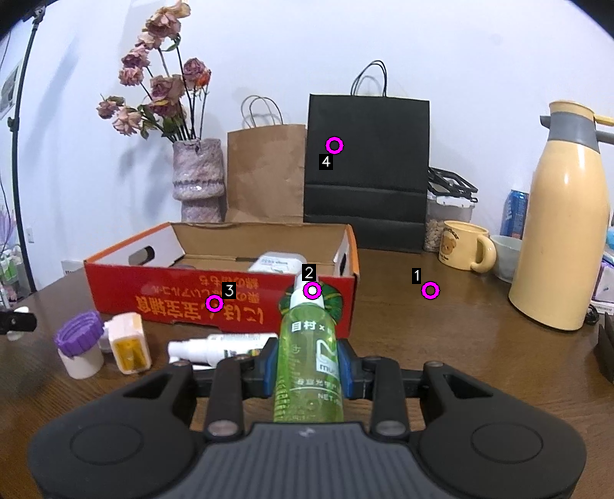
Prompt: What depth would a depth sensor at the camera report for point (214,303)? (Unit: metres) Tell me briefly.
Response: I'd say 0.279 m.

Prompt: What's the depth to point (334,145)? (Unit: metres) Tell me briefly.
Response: 0.551 m or so.

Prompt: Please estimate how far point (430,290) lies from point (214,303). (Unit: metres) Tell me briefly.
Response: Straight line: 0.309 m.

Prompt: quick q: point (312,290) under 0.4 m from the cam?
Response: Yep

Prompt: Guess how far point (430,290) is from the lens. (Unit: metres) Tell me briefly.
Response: Close to 0.407 m.

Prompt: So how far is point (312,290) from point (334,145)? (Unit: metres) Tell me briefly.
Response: Roughly 0.473 m in a straight line.

